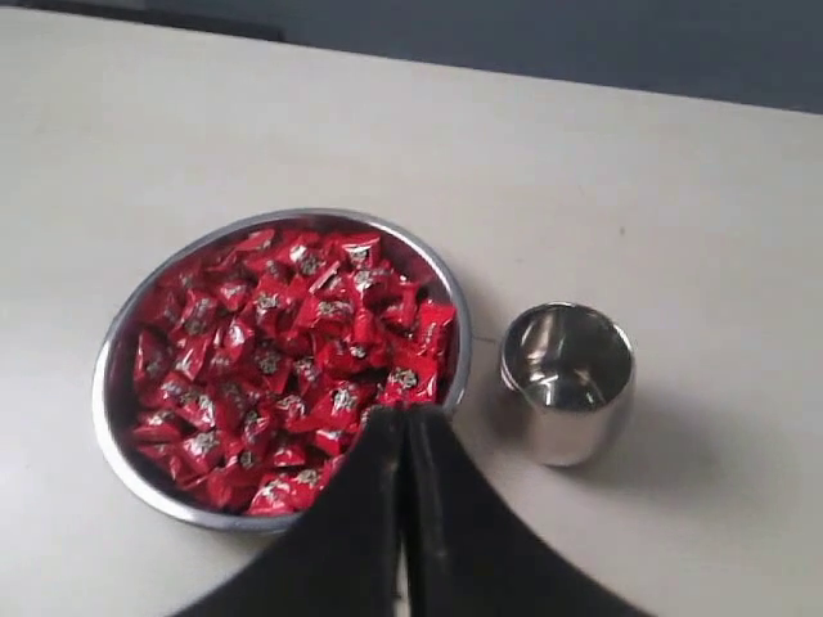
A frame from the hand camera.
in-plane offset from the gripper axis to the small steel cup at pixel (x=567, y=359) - right 3.8 in, down 4.0 in
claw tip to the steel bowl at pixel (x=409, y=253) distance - 12.8 in
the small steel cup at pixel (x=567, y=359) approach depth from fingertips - 9.1 in
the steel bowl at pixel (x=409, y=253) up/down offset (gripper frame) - down 2.5 in
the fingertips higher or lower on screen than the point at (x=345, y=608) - higher
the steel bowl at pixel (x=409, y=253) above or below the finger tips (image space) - above
